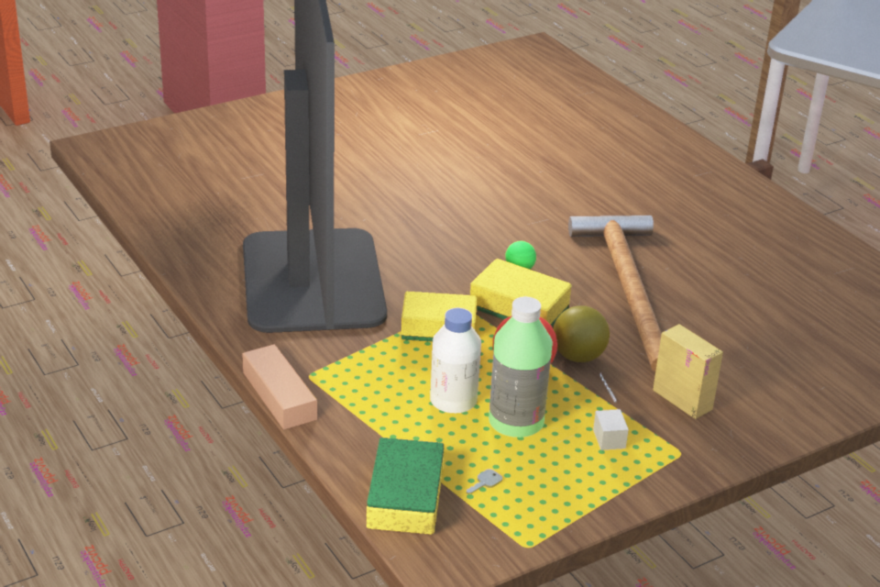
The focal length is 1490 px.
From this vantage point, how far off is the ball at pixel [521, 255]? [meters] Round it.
Approximately 1.9 m.

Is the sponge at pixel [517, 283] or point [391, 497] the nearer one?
Point [391, 497].

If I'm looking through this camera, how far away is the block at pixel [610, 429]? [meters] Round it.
Approximately 1.6 m.

